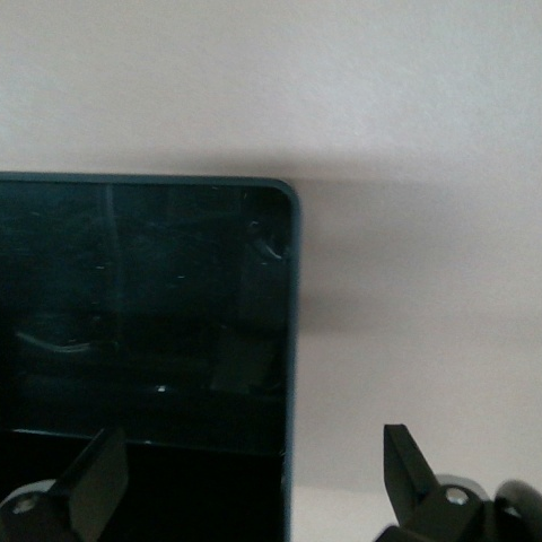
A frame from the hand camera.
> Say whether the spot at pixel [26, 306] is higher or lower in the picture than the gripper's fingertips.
Higher.
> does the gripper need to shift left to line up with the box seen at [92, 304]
Yes.
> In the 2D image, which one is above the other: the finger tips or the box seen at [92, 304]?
The box seen at [92, 304].
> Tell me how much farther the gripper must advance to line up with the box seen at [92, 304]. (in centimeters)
17.9 cm.
